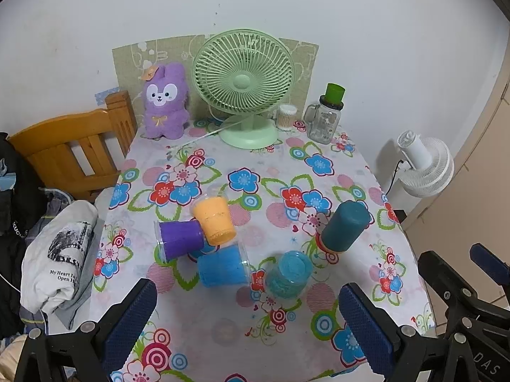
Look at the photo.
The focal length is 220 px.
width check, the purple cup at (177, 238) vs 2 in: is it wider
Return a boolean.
True
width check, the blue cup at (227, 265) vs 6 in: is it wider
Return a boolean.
False
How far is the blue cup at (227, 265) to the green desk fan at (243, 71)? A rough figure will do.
roughly 14 in
